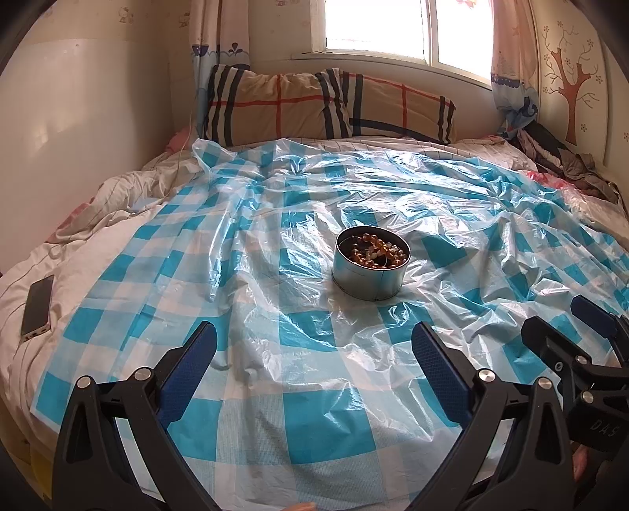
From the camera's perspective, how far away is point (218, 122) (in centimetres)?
86.0

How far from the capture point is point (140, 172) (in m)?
0.665

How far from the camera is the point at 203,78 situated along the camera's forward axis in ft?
2.486

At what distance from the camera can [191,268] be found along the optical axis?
0.316 m

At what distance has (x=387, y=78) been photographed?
91.9 cm

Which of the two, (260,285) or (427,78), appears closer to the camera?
(260,285)

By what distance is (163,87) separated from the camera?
844mm

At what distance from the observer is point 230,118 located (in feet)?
2.793

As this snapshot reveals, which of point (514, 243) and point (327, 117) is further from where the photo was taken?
point (327, 117)

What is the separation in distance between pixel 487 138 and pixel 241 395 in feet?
4.918

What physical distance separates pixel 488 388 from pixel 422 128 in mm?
1174

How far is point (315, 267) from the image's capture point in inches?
12.65

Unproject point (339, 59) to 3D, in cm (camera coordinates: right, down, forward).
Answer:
(12.7, -94.7, 88.3)

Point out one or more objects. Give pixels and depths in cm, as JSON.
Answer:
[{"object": "bead-filled tin", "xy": [370, 268], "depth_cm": 26.4}]

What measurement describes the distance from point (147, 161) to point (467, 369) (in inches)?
48.26

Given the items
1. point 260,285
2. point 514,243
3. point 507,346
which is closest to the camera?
point 507,346

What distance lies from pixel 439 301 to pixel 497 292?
10.4 centimetres

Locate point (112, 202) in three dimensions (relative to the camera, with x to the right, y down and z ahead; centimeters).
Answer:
(-52.0, -13.9, 45.7)
